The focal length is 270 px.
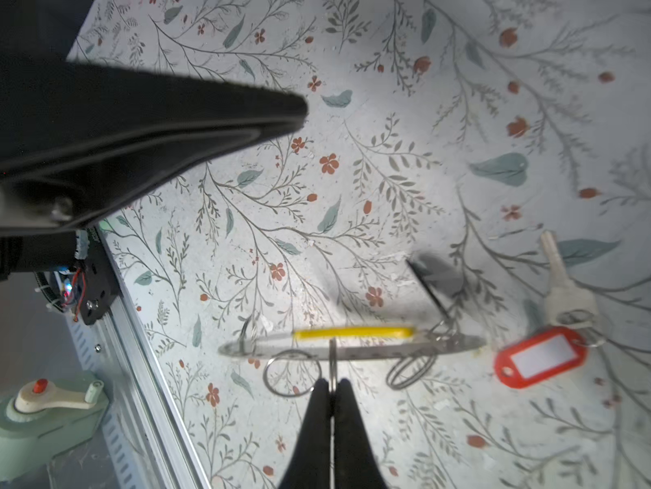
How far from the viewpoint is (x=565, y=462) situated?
0.492 ft

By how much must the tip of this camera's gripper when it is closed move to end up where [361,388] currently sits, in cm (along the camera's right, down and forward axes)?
(2.5, 5.1, 10.8)

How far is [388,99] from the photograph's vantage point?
0.663 feet

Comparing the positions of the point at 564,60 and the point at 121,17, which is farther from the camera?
the point at 121,17

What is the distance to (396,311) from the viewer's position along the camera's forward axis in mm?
194

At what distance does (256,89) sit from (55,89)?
33 millimetres

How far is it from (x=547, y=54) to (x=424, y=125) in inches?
3.04

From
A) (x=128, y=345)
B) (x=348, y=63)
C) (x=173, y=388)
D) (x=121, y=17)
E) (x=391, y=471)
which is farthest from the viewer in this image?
(x=121, y=17)

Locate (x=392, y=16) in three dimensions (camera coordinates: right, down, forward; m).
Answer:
(0.051, -0.162, 0.203)

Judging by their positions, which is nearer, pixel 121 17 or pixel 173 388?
pixel 173 388

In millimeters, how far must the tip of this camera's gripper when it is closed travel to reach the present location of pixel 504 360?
126

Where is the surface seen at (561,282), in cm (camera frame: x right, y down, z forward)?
(13.6, 2.0, 15.3)

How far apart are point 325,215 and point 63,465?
46.8 centimetres

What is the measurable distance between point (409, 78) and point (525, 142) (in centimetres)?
8.9

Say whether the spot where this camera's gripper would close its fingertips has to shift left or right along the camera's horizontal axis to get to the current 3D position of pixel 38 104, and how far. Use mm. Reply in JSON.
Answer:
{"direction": "left", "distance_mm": 46}

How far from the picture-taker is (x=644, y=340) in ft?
0.450

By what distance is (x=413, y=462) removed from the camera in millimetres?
185

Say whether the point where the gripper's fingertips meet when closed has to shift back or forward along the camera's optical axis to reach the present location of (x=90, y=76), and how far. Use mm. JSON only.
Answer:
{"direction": "back", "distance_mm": 49}

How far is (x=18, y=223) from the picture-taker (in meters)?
0.068

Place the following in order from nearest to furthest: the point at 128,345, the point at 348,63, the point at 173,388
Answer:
the point at 348,63 → the point at 173,388 → the point at 128,345

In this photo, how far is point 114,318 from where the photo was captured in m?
0.345

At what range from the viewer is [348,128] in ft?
0.708

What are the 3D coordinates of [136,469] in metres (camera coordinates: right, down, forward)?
(-0.205, 0.229, 0.310)

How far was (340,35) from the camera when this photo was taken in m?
0.222

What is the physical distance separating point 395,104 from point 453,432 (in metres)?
0.214

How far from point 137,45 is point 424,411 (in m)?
0.486
